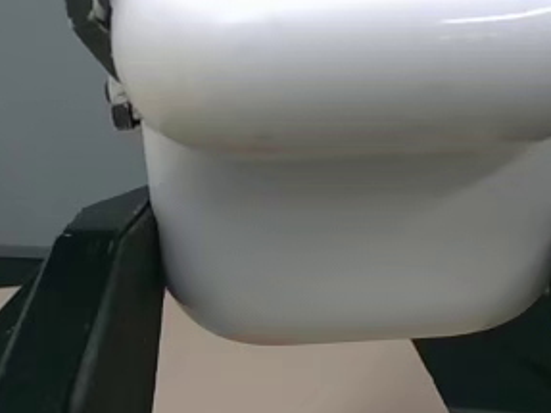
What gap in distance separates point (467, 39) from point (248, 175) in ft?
0.095

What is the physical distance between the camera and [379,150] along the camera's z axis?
77 mm

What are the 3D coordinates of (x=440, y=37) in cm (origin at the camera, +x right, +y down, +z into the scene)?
(1.5, -1.5, 6.7)

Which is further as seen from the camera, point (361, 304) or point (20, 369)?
point (361, 304)

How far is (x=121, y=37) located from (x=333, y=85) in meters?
0.021

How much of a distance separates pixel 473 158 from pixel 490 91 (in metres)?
0.015

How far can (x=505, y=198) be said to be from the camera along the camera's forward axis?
8.5 centimetres

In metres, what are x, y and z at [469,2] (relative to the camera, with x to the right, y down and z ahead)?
(0.017, -0.018, 0.066)

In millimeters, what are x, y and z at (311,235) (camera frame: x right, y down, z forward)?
(4, 3, 87)

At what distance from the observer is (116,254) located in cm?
7.8

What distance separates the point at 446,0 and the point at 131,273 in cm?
4.2

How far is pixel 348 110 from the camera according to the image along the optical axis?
70 millimetres

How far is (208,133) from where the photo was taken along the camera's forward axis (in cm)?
7.3

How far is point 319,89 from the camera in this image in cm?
6.8

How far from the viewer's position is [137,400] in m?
0.079

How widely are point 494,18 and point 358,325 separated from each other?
0.135 ft

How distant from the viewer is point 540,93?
6.9cm

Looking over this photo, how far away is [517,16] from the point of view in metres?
0.066

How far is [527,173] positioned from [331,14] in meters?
0.032
